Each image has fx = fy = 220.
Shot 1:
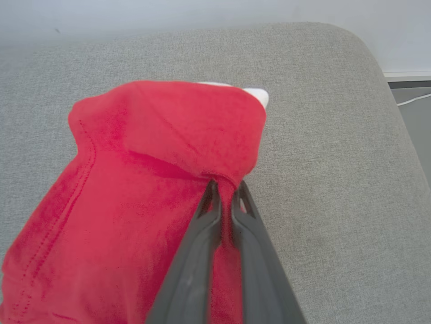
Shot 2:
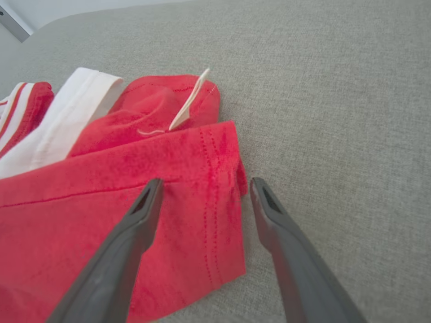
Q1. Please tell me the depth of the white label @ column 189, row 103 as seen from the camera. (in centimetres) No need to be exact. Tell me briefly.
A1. Depth: 14 centimeters.

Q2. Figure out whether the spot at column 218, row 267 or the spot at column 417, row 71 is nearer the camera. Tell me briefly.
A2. Should be the spot at column 218, row 267.

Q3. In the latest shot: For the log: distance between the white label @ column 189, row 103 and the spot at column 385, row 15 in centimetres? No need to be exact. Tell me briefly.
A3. Best guess: 18 centimeters.

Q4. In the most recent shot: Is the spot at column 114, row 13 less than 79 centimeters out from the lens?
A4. Yep

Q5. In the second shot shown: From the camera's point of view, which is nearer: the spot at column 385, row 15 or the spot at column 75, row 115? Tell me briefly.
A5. Should be the spot at column 75, row 115.

